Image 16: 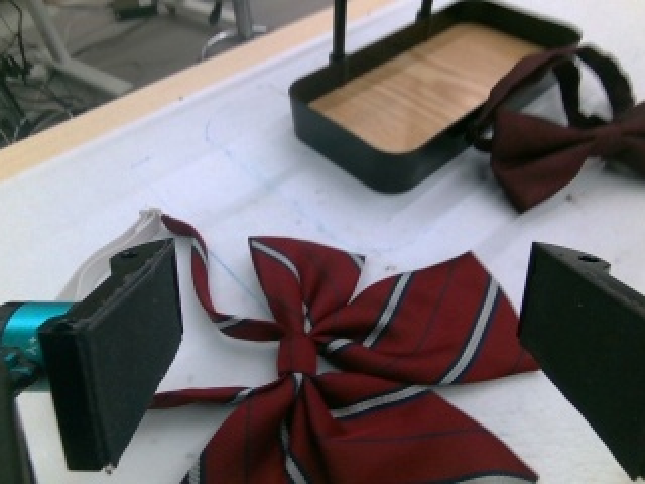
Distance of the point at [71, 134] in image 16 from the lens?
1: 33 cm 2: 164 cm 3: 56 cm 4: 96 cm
1: 33 cm
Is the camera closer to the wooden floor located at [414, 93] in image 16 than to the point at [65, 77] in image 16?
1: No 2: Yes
2: Yes
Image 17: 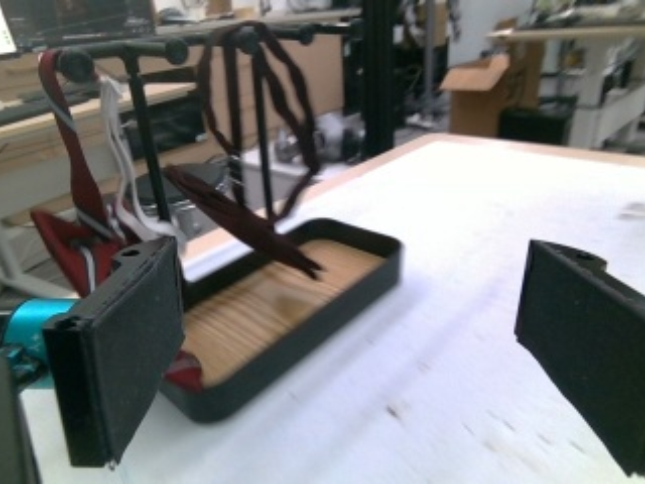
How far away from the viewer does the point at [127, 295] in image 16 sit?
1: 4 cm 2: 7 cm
2: 7 cm
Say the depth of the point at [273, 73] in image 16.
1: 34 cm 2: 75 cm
1: 34 cm
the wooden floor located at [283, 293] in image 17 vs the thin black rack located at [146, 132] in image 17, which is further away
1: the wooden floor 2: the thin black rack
1: the wooden floor
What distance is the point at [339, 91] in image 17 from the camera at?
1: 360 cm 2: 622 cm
1: 360 cm
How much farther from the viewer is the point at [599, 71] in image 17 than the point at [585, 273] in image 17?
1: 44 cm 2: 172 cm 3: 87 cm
2: 172 cm
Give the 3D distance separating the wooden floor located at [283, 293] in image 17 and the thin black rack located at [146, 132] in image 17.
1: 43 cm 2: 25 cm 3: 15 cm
3: 15 cm
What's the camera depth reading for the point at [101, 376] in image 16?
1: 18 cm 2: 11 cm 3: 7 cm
3: 7 cm
